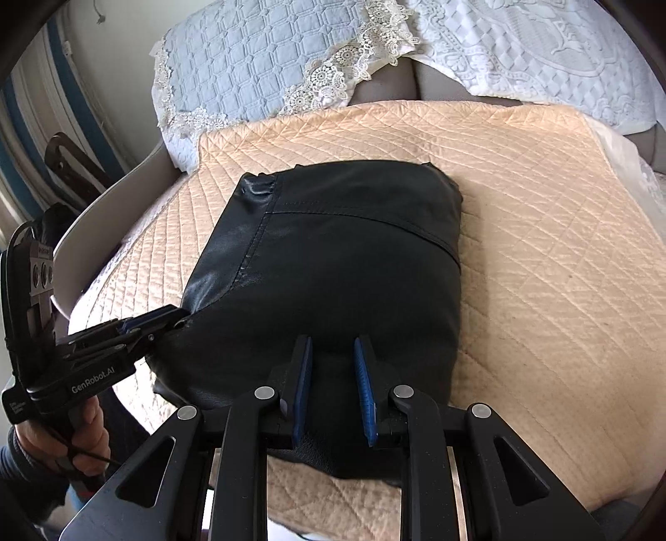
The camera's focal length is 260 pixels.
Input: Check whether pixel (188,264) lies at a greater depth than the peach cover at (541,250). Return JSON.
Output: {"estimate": true}
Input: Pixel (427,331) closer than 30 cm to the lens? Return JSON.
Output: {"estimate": true}
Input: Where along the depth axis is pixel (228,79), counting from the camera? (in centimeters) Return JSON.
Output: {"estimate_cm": 44.2}
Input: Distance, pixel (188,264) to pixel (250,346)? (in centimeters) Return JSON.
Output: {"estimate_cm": 21.2}
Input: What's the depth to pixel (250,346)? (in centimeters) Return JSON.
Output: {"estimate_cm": 13.2}
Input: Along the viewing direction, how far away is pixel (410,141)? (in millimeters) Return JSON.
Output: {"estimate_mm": 367}
